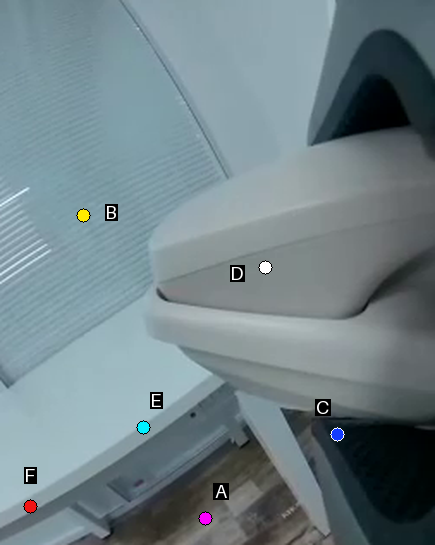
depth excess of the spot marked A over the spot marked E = 0.458 metres
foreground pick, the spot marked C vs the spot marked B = the spot marked C
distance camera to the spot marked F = 0.194 metres
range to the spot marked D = 0.064 metres
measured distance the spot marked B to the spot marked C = 0.868 metres
